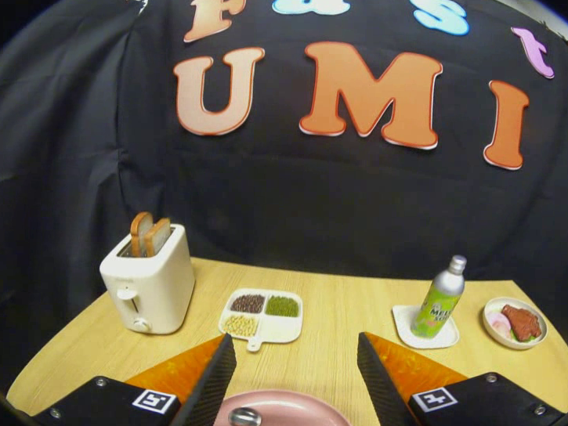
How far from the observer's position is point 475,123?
47.8 cm

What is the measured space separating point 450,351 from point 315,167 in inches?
22.46

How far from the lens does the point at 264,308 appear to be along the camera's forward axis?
474mm

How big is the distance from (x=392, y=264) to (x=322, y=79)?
60.6 cm

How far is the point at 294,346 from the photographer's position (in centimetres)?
38.8

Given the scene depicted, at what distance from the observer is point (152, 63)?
63.3 cm

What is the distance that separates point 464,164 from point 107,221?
110.3 centimetres

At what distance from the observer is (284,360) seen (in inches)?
13.88

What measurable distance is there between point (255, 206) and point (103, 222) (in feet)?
1.79

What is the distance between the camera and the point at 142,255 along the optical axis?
1.324 ft

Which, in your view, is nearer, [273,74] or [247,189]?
[273,74]

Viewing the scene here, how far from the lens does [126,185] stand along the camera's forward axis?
758mm

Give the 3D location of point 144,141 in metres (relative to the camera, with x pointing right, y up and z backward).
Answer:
(-0.467, 0.284, -0.742)

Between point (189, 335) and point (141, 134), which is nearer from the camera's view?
point (189, 335)

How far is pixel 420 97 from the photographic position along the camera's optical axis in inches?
19.72

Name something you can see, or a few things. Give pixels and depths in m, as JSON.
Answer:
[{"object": "white toaster", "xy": [149, 286], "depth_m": 0.345}, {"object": "green bottle", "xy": [439, 299], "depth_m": 0.344}]

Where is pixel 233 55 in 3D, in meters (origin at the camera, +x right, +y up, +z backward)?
(-0.147, 0.508, -0.576)

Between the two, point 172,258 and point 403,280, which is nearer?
point 172,258
